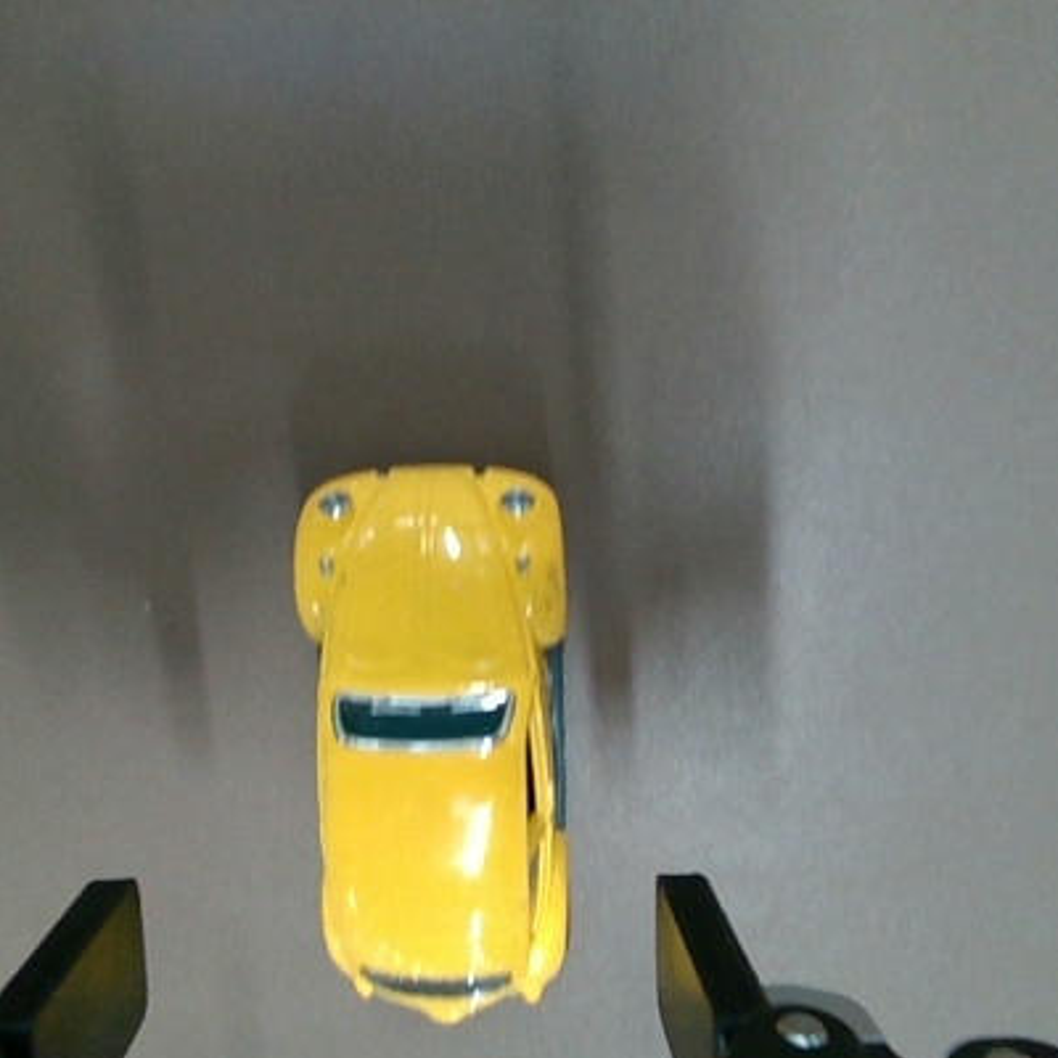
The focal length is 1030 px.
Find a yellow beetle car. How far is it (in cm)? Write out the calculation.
Position in the image: (429, 585)
Edge pixels: (428, 466), (434, 1019)
Size in pixels = sqrt((434 - 428)^2 + (1019 - 466)^2) = 553 px
Actual size ≈ 9.3 cm
Depth = focal length * actual size / size in pixels = 1030 * 9.3 / 553 = 17.3 cm
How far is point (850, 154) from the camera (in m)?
0.169
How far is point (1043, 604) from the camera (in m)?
0.182
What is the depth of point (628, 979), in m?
0.203
